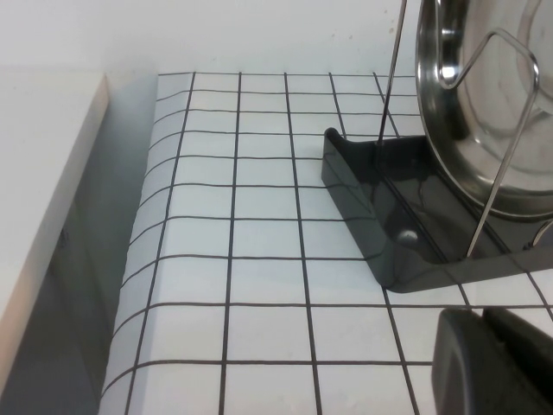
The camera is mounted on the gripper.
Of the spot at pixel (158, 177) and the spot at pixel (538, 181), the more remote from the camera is the spot at pixel (158, 177).
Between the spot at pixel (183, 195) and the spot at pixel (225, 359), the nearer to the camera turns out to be the spot at pixel (225, 359).
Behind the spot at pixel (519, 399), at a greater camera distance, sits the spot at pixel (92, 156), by 23.1 inches.
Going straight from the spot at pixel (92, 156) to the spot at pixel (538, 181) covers 20.0 inches.
